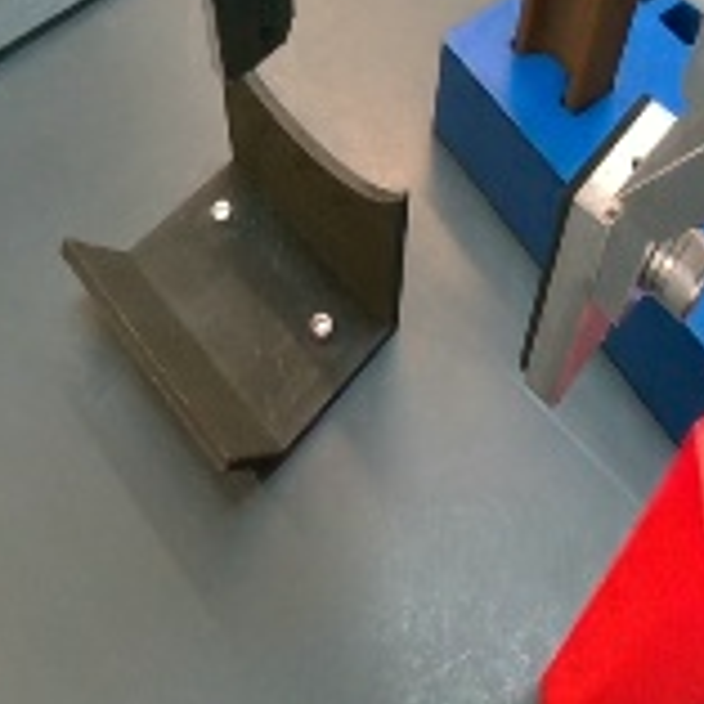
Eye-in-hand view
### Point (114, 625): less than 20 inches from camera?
yes

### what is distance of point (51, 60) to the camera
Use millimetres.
approximately 426 millimetres

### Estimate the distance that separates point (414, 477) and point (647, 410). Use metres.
approximately 0.12 metres

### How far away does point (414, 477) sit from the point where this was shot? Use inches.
approximately 12 inches

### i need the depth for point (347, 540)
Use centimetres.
approximately 30 centimetres

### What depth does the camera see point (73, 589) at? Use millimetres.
approximately 295 millimetres

